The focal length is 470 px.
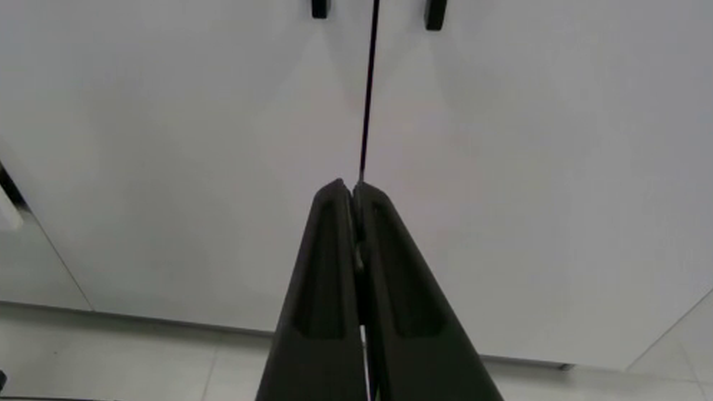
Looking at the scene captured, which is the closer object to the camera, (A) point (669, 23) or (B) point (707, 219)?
(A) point (669, 23)

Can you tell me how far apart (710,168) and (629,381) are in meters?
0.465

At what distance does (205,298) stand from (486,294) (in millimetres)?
384

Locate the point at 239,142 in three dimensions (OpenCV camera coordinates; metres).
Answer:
(-0.110, -0.054, 0.430)

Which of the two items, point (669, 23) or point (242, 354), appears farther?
point (242, 354)

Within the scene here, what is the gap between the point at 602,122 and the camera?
39.3cm

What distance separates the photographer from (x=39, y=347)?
0.709 meters

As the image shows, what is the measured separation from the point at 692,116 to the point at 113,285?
2.273 ft

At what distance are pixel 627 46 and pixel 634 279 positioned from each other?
0.317 metres

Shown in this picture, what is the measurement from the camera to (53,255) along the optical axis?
1.972ft

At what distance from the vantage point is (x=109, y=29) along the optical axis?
13.80 inches

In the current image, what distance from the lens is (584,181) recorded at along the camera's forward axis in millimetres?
442

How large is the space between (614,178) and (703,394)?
53.6 cm

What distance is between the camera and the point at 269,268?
1.913 ft

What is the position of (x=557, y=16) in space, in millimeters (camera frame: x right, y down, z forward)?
(136, -125, 329)

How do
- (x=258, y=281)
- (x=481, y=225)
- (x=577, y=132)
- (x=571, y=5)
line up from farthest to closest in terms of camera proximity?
(x=258, y=281) → (x=481, y=225) → (x=577, y=132) → (x=571, y=5)

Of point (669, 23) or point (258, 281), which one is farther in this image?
point (258, 281)

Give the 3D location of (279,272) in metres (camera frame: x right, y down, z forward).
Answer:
(-0.099, 0.093, 0.587)

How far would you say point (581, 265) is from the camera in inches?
21.19

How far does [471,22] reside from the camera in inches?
13.18

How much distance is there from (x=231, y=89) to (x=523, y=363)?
2.052 feet

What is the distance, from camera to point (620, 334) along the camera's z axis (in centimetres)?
64.7

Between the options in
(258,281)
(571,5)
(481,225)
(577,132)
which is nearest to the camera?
(571,5)
